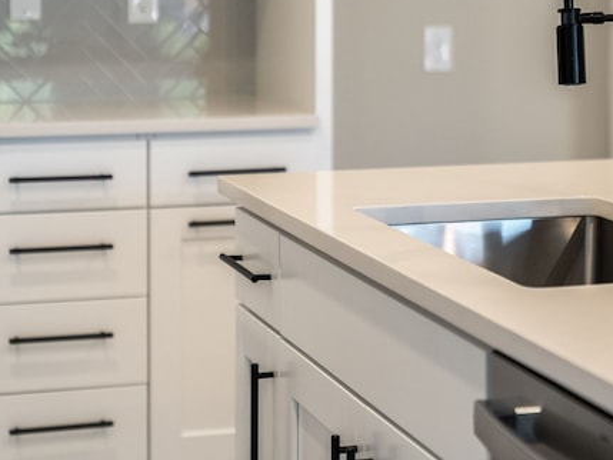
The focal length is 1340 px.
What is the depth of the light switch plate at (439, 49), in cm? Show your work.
Edge pixels: (438, 25), (438, 73)
Real size ≈ 13.0 cm
Size in pixels = 73 − 25 = 48 px
Depth = focal length × real size / size in pixels = 1340 × 13.0 / 48 = 362.9 cm
